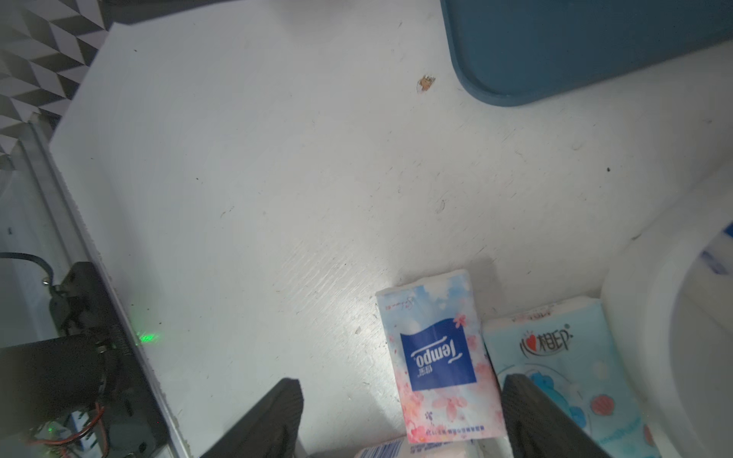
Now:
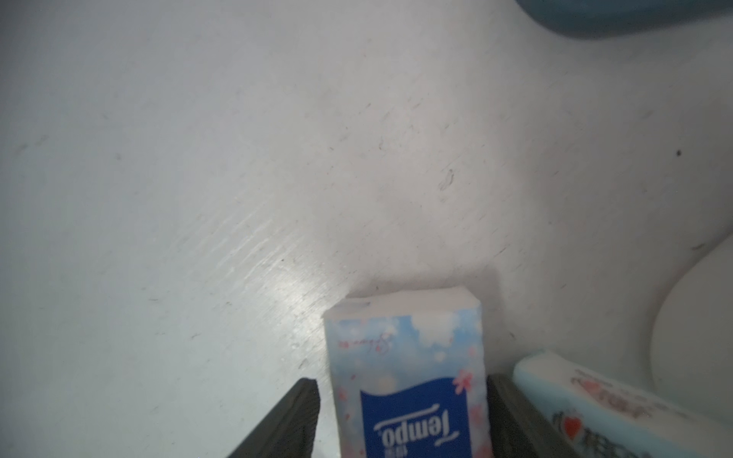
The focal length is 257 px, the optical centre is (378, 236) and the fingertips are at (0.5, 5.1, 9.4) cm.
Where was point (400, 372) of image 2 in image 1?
[421, 318]
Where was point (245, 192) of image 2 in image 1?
[325, 226]
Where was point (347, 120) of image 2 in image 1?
[379, 178]
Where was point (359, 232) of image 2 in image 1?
[388, 244]
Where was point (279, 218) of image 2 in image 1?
[343, 239]
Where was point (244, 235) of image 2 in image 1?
[324, 251]
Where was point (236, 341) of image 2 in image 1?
[319, 315]
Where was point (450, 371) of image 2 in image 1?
[450, 314]
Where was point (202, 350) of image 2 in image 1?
[301, 322]
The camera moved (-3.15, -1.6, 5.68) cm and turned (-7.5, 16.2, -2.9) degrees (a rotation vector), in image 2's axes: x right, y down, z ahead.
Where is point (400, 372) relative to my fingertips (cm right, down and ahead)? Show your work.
In image 1: (421, 318)
Lens distortion: small
Without the rotation = (421, 318) rotated by (7.5, -16.2, 2.9) degrees = (344, 282)
Parallax in y = 282 − 372 = -90 px
Pixels from centre = 282 − 236 = 46 px
Depth = (focal length × move down − pixels from centre × move ahead) ÷ parallax = (257 × (-1.6) − 46 × 5.68) ÷ (-90) = (-411.2 − 261.28) ÷ (-90) = -672.48 ÷ (-90) = 7.5 cm
Right of the camera ≈ 0.6 cm
Down from the camera ≈ 3.7 cm
Offset = (right, down, depth) − fingertips = (0.6, 3.7, 7.5) − (0.5, 5.1, 9.4) = (0.1, -1.4, -1.9) cm
Would the fingertips close on that exact spot? no
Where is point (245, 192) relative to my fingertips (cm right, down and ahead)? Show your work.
In image 1: (325, 226)
Lens distortion: small
Without the rotation = (325, 226) rotated by (7.5, -16.2, 2.9) degrees = (242, 184)
Parallax in y = 184 − 192 = -8 px, too small to triangulate
Depth ≈ 10.3 cm
Right of the camera = (x − centre x) × depth ÷ focal length = (245 − 378) × 10.3 ÷ 257 = -5.3 cm
Down from the camera = (y − centre y) × depth ÷ focal length = (192 − 236) × 10.3 ÷ 257 = -1.8 cm
Offset = (right, down, depth) − fingertips = (-5.3, -1.8, 10.3) − (0.5, 5.1, 9.4) = (-5.8, -6.9, 0.9) cm
Would the fingertips close on that exact spot? no
